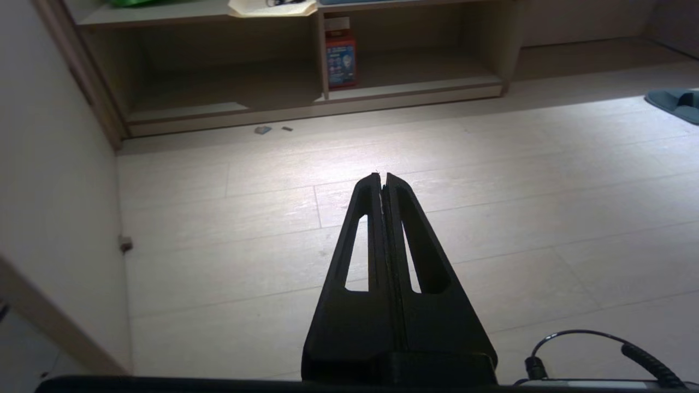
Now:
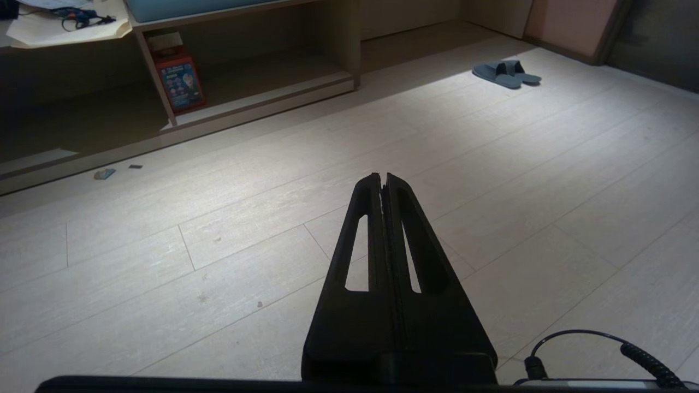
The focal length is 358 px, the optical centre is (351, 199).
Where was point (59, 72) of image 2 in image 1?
[246, 40]
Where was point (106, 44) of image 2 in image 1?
[292, 20]
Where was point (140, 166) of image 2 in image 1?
[290, 129]
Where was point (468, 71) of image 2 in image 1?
[640, 96]
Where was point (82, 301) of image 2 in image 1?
[231, 227]
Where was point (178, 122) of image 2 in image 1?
[329, 97]
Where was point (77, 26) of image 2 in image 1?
[276, 3]
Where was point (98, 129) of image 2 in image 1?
[265, 92]
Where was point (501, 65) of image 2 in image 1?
[687, 95]
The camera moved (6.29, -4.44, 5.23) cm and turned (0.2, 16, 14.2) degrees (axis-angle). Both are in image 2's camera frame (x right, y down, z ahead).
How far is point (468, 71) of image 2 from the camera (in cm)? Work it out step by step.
Match in image 1: (640, 96)
Lens distortion: small
With the camera's turn undone = (640, 96) rotated by (-0.2, -16, -14.2) degrees = (476, 66)
Parallax in x = 476 - 468 = 8 px, too small to triangulate
Depth ≈ 183.6 cm
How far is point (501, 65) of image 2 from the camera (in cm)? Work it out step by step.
Match in image 1: (687, 95)
Lens distortion: small
With the camera's turn undone = (687, 95) rotated by (-0.2, -16, -14.2) degrees = (508, 60)
Parallax in x = 508 - 501 = 7 px, too small to triangulate
Depth ≈ 174.1 cm
